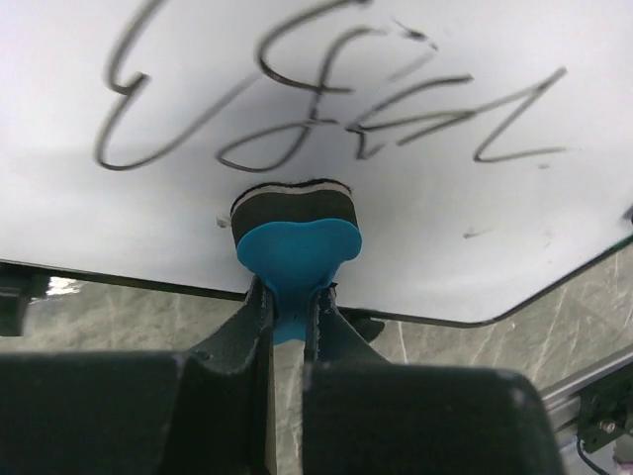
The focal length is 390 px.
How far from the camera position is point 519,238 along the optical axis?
0.163m

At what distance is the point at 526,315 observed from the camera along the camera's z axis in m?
0.284

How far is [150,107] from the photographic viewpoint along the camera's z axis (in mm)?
96

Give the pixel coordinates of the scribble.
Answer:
[316,107]

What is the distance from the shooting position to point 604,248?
0.569 ft

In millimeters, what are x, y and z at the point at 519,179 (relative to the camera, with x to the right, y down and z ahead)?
(71, -21, 134)

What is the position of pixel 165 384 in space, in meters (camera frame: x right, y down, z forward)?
(-0.013, 0.012, 0.033)

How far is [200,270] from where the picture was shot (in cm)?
14.9

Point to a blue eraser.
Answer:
[297,247]

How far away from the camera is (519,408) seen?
33mm

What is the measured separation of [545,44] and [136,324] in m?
0.186

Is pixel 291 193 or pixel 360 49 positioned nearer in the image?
pixel 360 49

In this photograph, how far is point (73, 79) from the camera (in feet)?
0.289

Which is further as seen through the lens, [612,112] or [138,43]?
[612,112]

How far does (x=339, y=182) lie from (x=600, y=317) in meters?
0.318

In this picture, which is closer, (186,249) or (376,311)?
(186,249)

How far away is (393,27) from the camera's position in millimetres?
90

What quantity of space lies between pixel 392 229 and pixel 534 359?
23.5 cm
